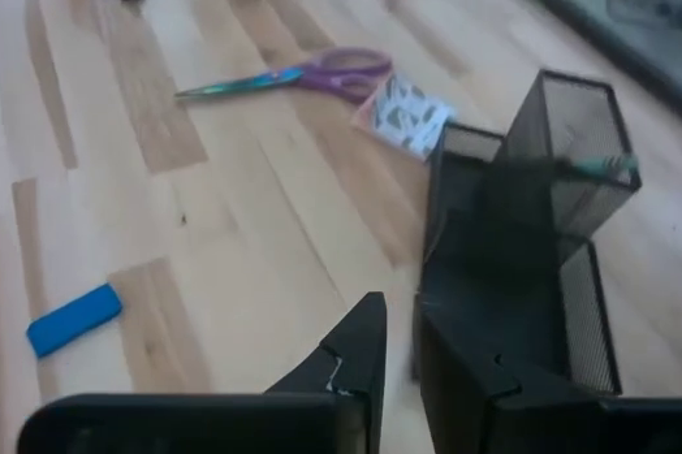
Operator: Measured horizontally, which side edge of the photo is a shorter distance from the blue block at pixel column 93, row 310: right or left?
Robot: left
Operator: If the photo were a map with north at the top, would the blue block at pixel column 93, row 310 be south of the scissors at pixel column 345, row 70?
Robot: yes
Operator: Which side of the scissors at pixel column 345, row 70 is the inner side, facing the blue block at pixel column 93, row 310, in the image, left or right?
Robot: left
